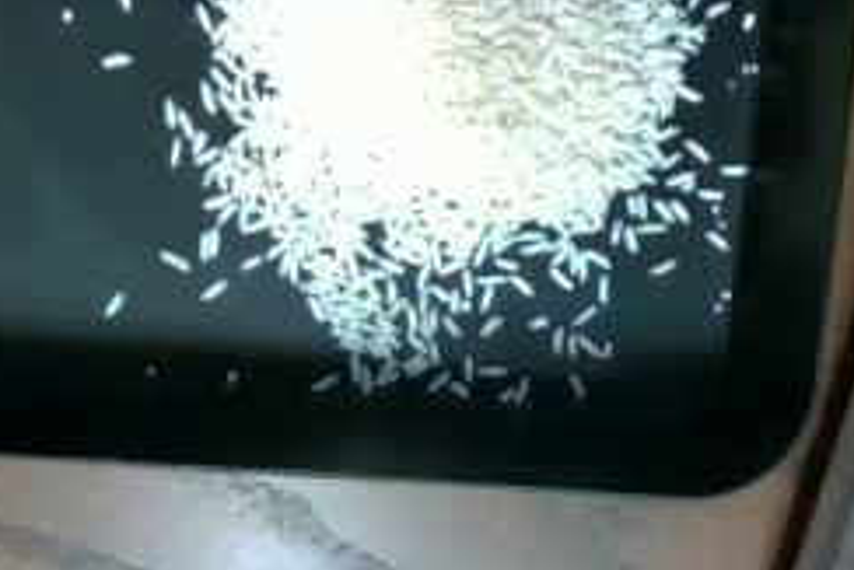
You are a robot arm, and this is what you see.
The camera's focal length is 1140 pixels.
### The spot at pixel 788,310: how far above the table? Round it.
2 cm

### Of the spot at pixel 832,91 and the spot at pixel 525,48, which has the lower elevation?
the spot at pixel 525,48

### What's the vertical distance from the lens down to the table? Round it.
27 cm

